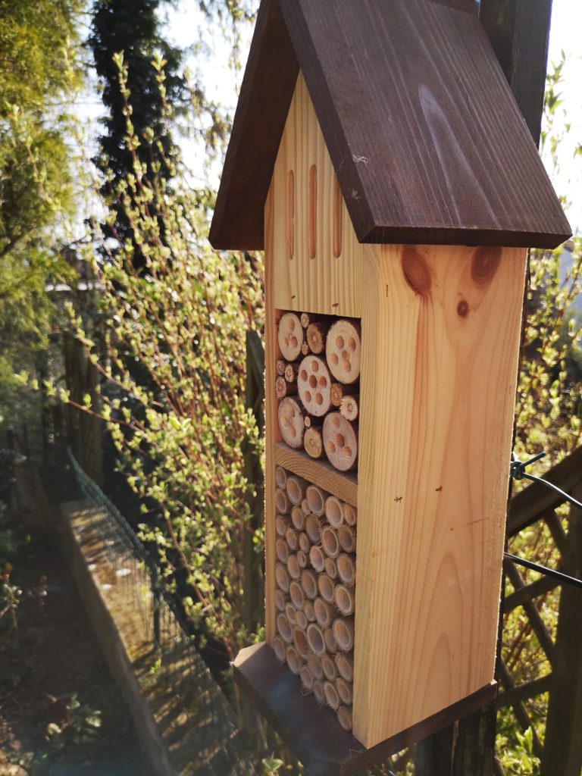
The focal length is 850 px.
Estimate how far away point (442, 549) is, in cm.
48.3
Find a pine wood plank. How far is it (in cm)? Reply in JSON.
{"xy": [431, 475], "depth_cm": 46.8}
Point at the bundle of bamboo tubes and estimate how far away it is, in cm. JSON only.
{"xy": [317, 589], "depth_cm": 52.8}
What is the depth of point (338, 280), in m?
0.469
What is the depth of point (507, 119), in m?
0.463
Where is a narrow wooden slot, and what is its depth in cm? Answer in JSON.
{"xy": [313, 212], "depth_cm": 48.5}
